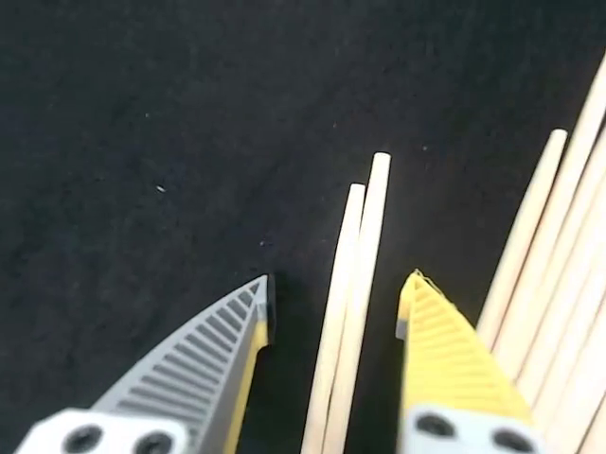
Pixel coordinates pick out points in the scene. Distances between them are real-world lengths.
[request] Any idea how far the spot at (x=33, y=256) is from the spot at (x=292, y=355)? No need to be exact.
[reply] approximately 81 mm
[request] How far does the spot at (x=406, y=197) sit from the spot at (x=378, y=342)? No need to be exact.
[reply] approximately 45 mm
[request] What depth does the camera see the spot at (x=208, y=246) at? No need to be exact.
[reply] approximately 129 mm
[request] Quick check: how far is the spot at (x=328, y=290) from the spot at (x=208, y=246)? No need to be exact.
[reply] approximately 39 mm
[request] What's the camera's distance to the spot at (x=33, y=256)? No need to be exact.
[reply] approximately 126 mm
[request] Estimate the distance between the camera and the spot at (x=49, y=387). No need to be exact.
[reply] approximately 126 mm
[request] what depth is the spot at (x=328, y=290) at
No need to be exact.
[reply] approximately 131 mm
